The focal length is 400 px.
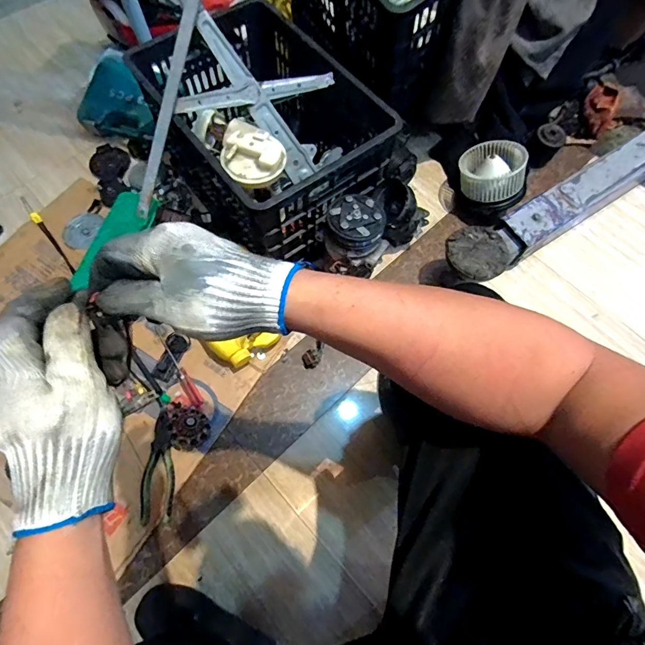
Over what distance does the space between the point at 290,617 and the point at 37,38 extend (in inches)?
69.78

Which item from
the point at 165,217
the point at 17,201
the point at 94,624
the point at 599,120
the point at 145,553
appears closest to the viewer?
the point at 94,624

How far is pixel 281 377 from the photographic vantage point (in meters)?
0.835

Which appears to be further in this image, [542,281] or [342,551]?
[542,281]

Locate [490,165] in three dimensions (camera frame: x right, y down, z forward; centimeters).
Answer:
(40.2, -37.6, 94.8)

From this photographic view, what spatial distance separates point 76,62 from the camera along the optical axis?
4.109 ft

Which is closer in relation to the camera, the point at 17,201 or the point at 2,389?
the point at 2,389

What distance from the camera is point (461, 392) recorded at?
0.909 ft

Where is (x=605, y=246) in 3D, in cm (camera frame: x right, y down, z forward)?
(73.8, -19.9, 103.0)

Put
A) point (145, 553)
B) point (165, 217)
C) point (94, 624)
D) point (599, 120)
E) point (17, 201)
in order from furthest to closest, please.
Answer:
1. point (599, 120)
2. point (17, 201)
3. point (165, 217)
4. point (145, 553)
5. point (94, 624)

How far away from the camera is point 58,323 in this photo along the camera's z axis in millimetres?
254

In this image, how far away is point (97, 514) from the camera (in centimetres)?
24.4

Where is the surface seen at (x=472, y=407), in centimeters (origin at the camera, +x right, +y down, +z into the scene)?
(10.7, 6.1, 28.2)

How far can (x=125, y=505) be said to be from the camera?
72.6 cm

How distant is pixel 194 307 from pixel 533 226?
2.822ft

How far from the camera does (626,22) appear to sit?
95.6 cm

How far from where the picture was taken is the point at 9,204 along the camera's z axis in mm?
1008

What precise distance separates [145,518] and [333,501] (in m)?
0.342

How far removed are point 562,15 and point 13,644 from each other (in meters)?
1.255

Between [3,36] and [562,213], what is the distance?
1.720 metres

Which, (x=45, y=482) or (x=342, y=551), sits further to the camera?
(x=342, y=551)

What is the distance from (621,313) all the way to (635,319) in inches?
1.36

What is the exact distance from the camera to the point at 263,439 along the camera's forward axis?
2.601 feet
